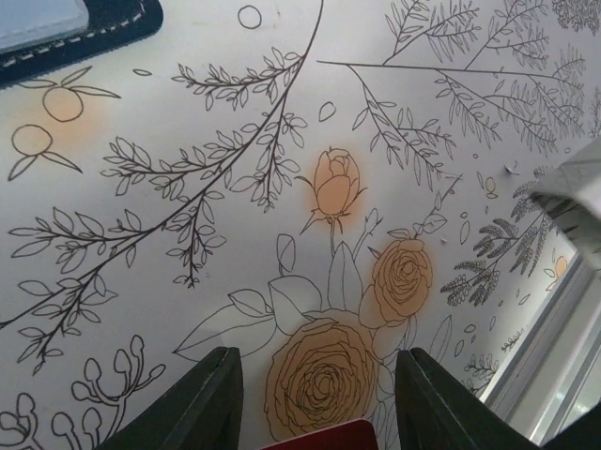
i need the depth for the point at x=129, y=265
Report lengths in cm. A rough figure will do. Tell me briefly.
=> Relative to the camera, the point at x=129, y=265 sits at a depth of 9 cm.
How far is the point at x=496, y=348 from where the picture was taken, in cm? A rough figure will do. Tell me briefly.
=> The distance from the camera to the point at x=496, y=348 is 16 cm.
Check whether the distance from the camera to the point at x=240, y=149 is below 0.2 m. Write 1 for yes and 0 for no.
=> 1
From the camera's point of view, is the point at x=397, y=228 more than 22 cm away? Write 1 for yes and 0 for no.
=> 0
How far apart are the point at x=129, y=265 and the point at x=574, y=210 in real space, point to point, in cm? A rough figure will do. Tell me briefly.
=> Going straight from the point at x=129, y=265 to the point at x=574, y=210 covers 9 cm.
